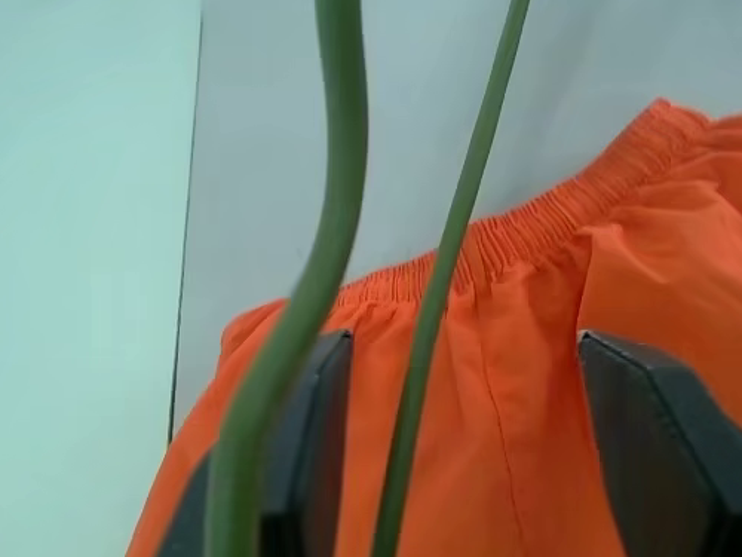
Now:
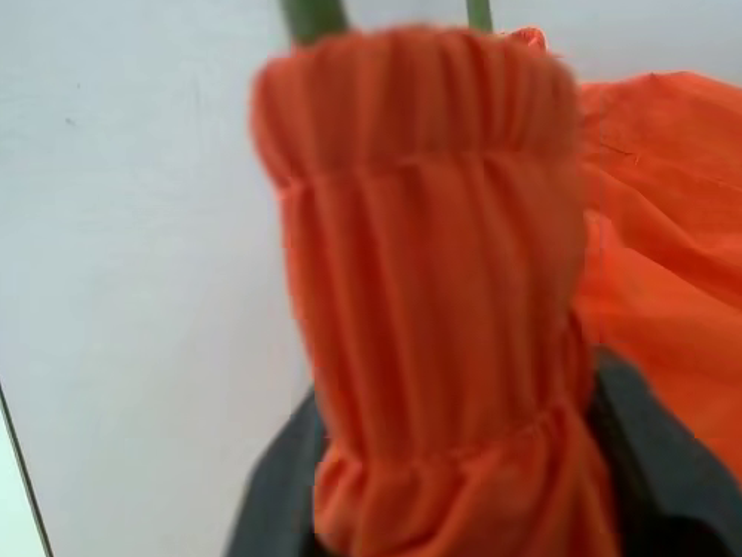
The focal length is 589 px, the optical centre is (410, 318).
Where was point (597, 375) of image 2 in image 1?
on the gripper
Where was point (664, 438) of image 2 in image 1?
on the gripper
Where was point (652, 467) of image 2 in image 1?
on the gripper
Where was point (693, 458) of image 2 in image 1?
on the gripper
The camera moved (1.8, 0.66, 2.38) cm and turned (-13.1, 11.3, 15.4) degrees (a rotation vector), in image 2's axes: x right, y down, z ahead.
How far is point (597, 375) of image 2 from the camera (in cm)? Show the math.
In image 1: it moves with the camera, so can't triangulate
Depth by eye ≈ 7.6 cm
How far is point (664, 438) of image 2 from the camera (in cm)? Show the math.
In image 1: it moves with the camera, so can't triangulate
Depth by eye ≈ 6.8 cm
